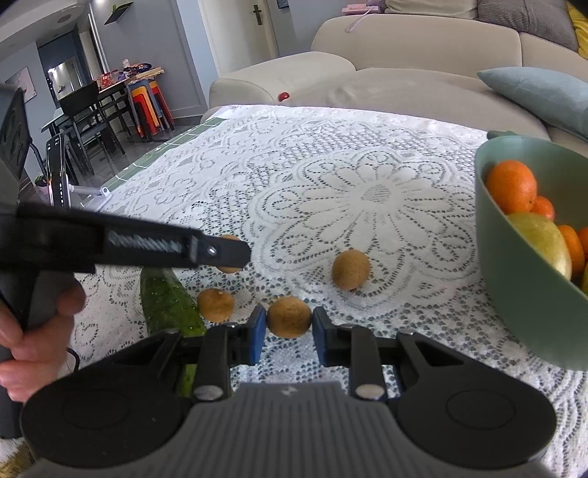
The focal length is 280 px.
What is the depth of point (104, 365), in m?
0.06
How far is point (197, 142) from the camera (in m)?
0.51
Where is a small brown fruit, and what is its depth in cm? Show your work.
Pixel: (289, 314)
Edge pixels: (289, 296), (289, 338)
Apparent size = 338 − 296 = 42 px
Actual size ≈ 2.0 cm
Distance = focal length × actual size / apparent size = 280 × 2.0 / 42 = 13.3 cm
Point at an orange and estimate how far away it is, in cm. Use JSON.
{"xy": [511, 183], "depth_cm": 13.9}
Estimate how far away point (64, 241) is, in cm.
6.8
